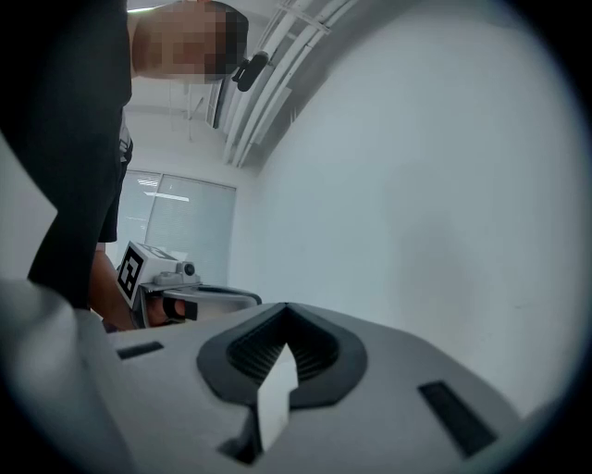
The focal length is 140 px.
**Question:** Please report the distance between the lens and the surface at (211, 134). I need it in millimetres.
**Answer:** The depth is 1776 millimetres.

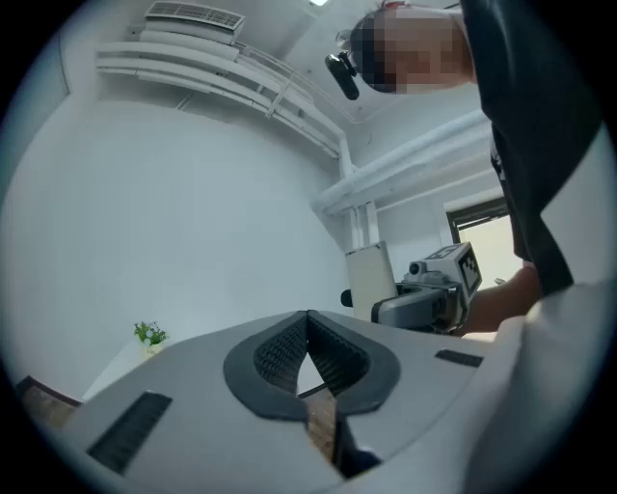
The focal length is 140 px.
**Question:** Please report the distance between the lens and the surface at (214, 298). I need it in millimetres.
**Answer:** The depth is 837 millimetres.

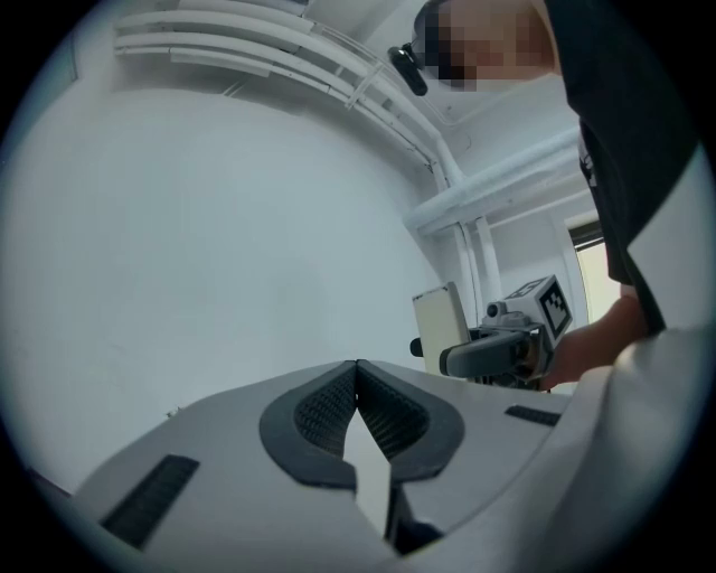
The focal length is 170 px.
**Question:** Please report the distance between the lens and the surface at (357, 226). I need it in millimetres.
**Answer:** The depth is 1014 millimetres.

